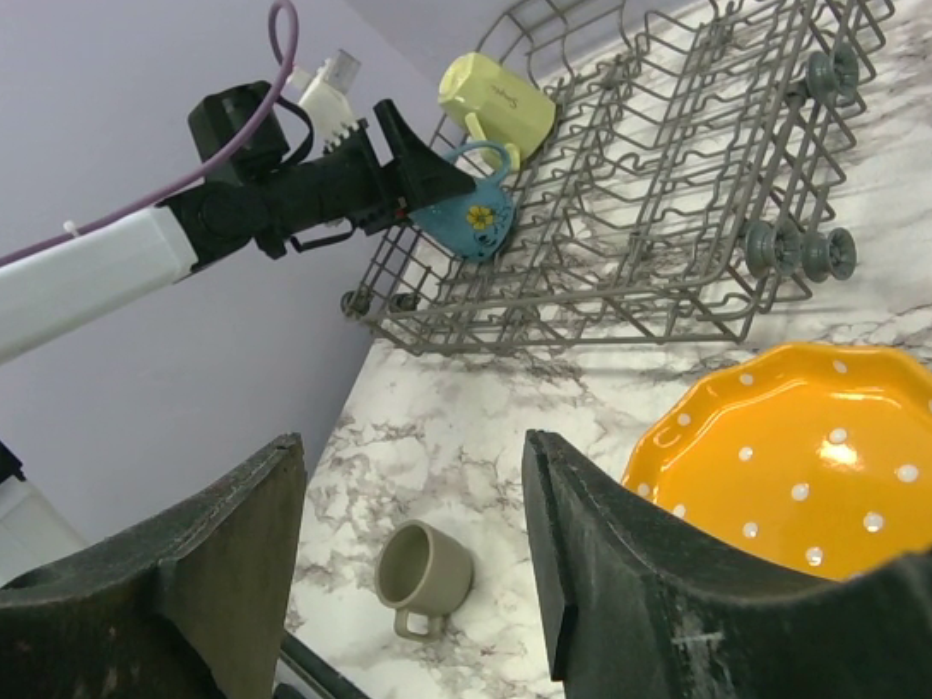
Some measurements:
The gripper needs to line up with the orange dotted plate at (814, 479); what side-to-side move does that take, in inches? -> right by 7.2
Find the distance between the orange dotted plate at (814, 479) and the camera. I need it in inches. Number only. -> 12.4
